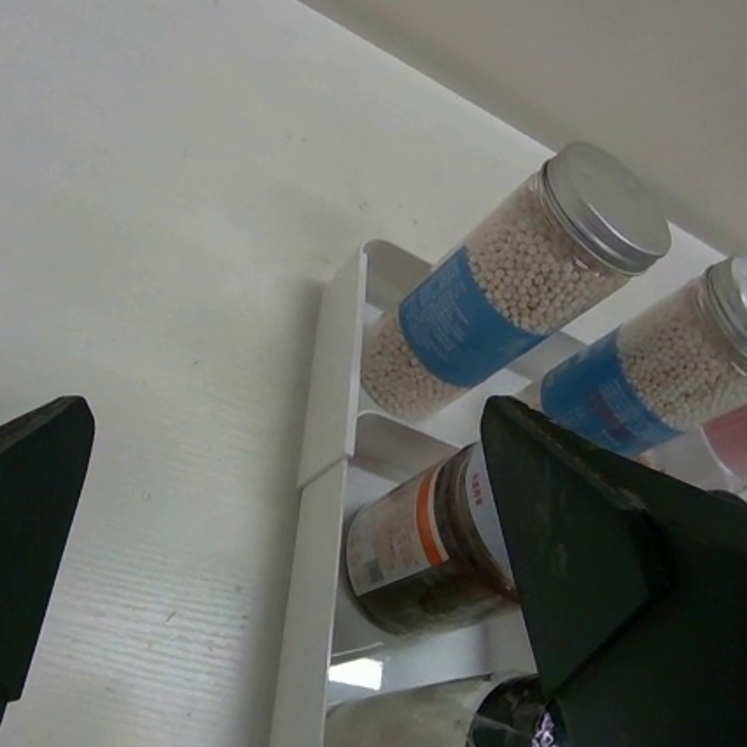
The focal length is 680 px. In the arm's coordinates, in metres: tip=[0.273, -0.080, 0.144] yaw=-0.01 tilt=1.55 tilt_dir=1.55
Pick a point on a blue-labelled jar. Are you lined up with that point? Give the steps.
Blue-labelled jar: at (581, 230)
Going straight down, the gripper lands at: (104, 588)
Gap right in the picture ≈ 0.117 m
Gap up in the picture ≈ 0.107 m
Picture right, in the arm's axes = (cos(yaw), sin(yaw)) = (cos(-0.01), sin(-0.01)) = (1.000, -0.010)
Picture up, in the arm's axes = (-sin(yaw), cos(yaw)) = (0.010, 1.000)
Move = gap right × picture right + gap up × picture up = 0.117 × (1.000, -0.010) + 0.107 × (0.010, 1.000) = (0.118, 0.106) m
Goal = tip + move = (0.273, -0.080) + (0.118, 0.106) = (0.391, 0.026) m
Distance to move = √(0.118² + 0.106²) = 0.159 m
Lined up (within 0.02 m)? 0.159 ≥ 0.02, so no
